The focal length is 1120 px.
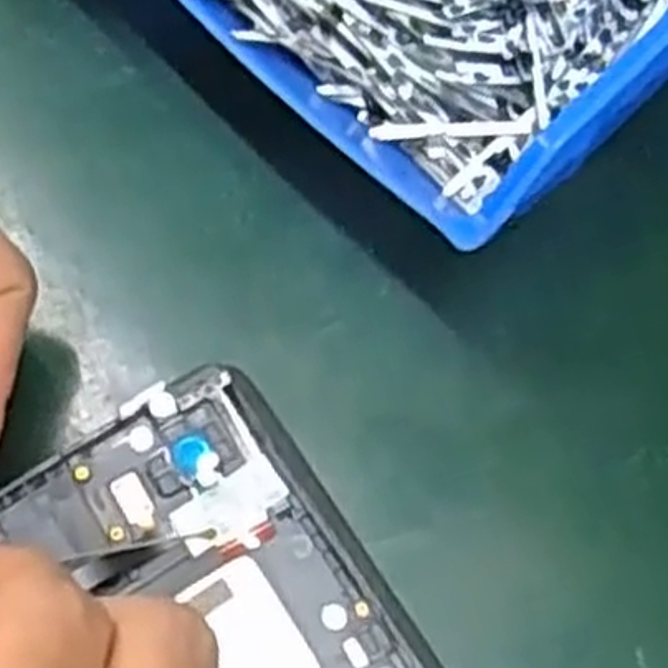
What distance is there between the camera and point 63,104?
0.294m

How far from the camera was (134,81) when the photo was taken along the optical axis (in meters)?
0.295

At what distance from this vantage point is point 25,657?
0.536 ft

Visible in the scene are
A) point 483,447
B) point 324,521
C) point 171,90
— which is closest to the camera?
point 324,521

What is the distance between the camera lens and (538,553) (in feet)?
0.843

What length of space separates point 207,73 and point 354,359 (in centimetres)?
8.6

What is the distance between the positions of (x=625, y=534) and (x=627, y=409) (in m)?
0.030

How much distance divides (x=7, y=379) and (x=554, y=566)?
0.125m

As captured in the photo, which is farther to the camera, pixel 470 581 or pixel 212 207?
pixel 212 207

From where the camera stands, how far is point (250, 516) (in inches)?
9.13

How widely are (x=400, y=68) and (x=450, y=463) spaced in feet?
0.317

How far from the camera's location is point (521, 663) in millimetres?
251

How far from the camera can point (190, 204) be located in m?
0.284

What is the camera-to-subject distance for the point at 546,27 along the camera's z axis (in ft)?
0.956

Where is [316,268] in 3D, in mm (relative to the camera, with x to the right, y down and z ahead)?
(-4, -16, 279)

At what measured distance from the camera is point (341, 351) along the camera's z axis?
27.4cm

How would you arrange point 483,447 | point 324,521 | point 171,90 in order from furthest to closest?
point 171,90
point 483,447
point 324,521

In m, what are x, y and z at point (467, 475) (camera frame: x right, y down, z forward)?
(0.030, 0.032, 0.263)

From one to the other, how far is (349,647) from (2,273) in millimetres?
103

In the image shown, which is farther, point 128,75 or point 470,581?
point 128,75

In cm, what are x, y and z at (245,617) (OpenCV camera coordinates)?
(-1.8, 5.5, 22.7)

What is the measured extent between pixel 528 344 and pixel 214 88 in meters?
0.104

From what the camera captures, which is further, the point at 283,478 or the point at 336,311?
the point at 336,311
